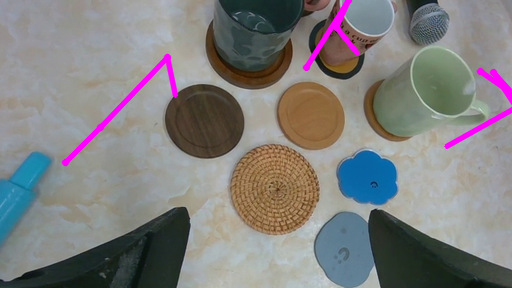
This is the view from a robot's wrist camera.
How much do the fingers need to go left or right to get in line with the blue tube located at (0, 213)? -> About 24.9 centimeters left.
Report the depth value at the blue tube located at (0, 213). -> 28.3 centimeters or so.
